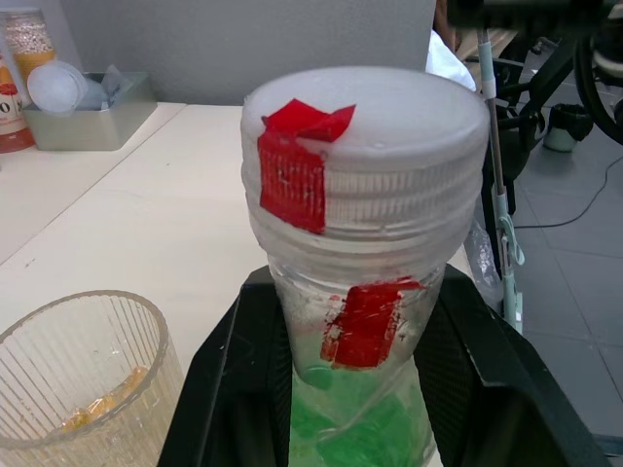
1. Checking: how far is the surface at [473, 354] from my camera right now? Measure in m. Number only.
0.057
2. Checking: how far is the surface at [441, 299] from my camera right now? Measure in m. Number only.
0.067
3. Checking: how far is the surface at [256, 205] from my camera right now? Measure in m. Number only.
0.059
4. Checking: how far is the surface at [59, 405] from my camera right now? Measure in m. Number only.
0.175
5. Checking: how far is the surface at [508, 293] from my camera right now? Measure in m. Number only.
1.127
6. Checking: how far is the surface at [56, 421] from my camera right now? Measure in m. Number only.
0.173
